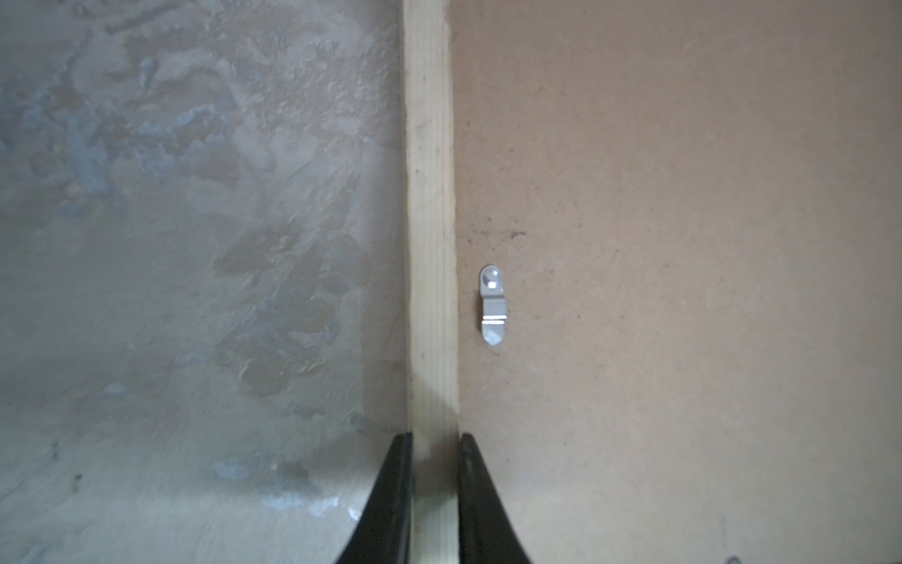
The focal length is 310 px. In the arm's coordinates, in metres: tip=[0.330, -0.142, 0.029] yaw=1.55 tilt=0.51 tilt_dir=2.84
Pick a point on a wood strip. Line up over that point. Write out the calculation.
Wood strip: at (433, 408)
Where the gripper would land: (430, 454)
Gap right in the image ≈ 0.001 m
Gap up in the image ≈ 0.014 m
Image right, in the arm's axes = (cos(yaw), sin(yaw)) = (cos(1.55), sin(1.55)) = (0.021, 1.000)
Image up, in the arm's axes = (-sin(yaw), cos(yaw)) = (-1.000, 0.021)
Move = gap right * image right + gap up * image up = 0.001 * (0.021, 1.000) + 0.014 * (-1.000, 0.021) = (-0.014, 0.001) m
Goal = tip + move = (0.330, -0.142) + (-0.014, 0.001) = (0.316, -0.141) m
Distance to move = sqrt((-0.014)^2 + 0.001^2) = 0.014 m
Lined up before moving (within 0.02 m)? 0.014 < 0.02, so yes
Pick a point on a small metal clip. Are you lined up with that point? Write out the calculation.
Small metal clip: at (490, 277)
Where the gripper would land: (430, 454)
Gap right in the image ≈ 0.025 m
Gap up in the image ≈ 0.051 m
Image right, in the arm's axes = (cos(yaw), sin(yaw)) = (cos(1.55), sin(1.55)) = (0.021, 1.000)
Image up, in the arm's axes = (-sin(yaw), cos(yaw)) = (-1.000, 0.021)
Move = gap right * image right + gap up * image up = 0.025 * (0.021, 1.000) + 0.051 * (-1.000, 0.021) = (-0.050, 0.026) m
Goal = tip + move = (0.330, -0.142) + (-0.050, 0.026) = (0.280, -0.116) m
Distance to move = sqrt((-0.050)^2 + 0.026^2) = 0.056 m
Lined up (within 0.02 m)? 0.056 >= 0.02, so no
